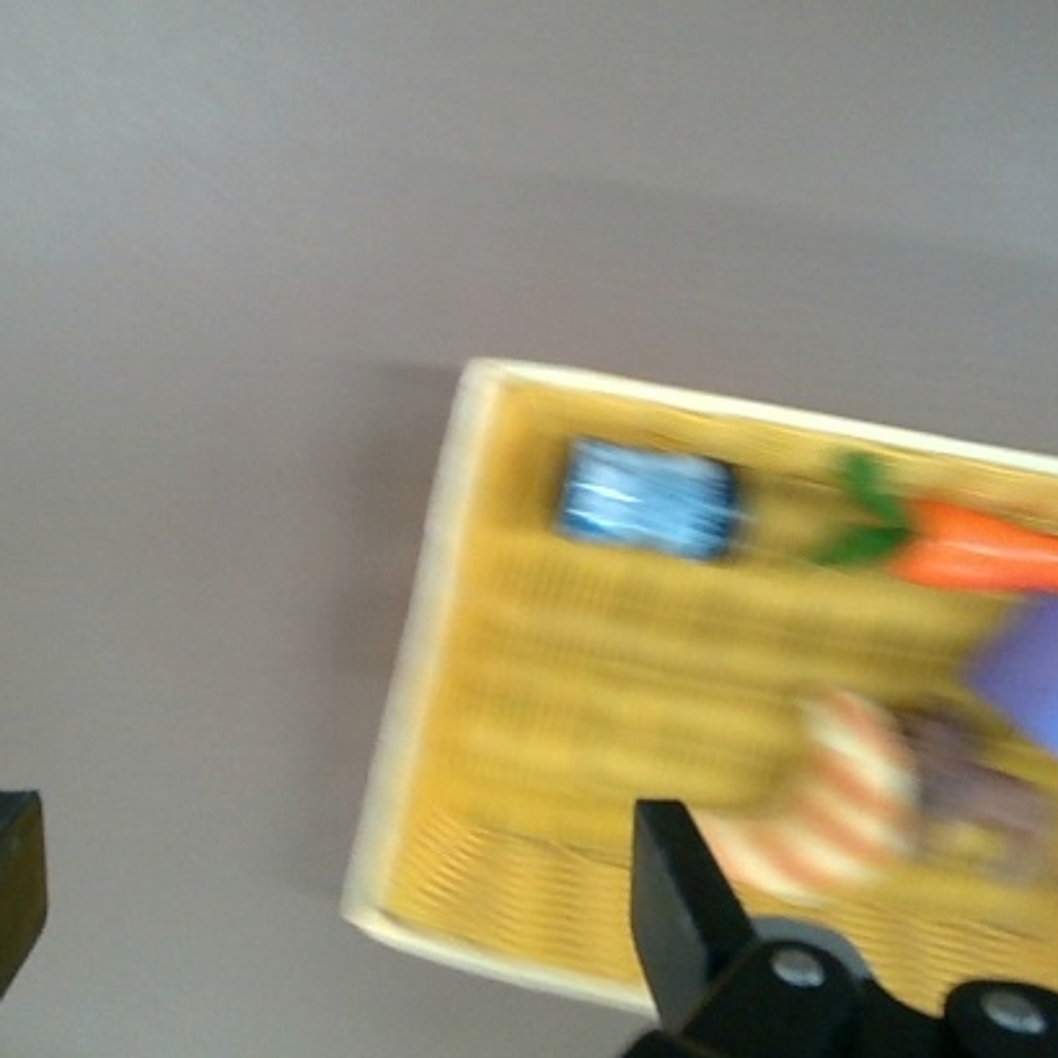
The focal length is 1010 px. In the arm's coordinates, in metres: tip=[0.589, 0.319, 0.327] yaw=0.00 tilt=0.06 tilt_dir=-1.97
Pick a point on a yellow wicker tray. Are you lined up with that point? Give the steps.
Yellow wicker tray: pixel (578, 679)
Where the gripper would land: (402, 464)
Gap right in the image ≈ 0.088 m
Gap up in the image ≈ -0.110 m
Image right, in the arm's axes = (cos(yaw), sin(yaw)) = (cos(0.00), sin(0.00)) = (1.000, 0.000)
Image up, in the arm's axes = (-sin(yaw), cos(yaw)) = (0.000, 1.000)
Move = gap right × image right + gap up × image up = 0.088 × (1.000, 0.000) + (-0.110) × (0.000, 1.000) = (0.088, -0.110) m
Target = tip + move = (0.589, 0.319) + (0.088, -0.110) = (0.677, 0.209) m
Distance to move = √(0.088² + (-0.110)²) = 0.141 m
Lined up (within 0.02 m)? 0.141 ≥ 0.02, so no
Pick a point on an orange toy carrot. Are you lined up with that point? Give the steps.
Orange toy carrot: pixel (945, 544)
Where the gripper would land: (402, 464)
Gap right in the image ≈ 0.247 m
Gap up in the image ≈ -0.031 m
Image right, in the arm's axes = (cos(yaw), sin(yaw)) = (cos(0.00), sin(0.00)) = (1.000, 0.000)
Image up, in the arm's axes = (-sin(yaw), cos(yaw)) = (0.000, 1.000)
Move = gap right × image right + gap up × image up = 0.247 × (1.000, 0.000) + (-0.031) × (0.000, 1.000) = (0.247, -0.031) m
Target = tip + move = (0.589, 0.319) + (0.247, -0.031) = (0.836, 0.288) m
Distance to move = √(0.247² + (-0.031)²) = 0.249 m
Lined up (within 0.02 m)? 0.249 ≥ 0.02, so no
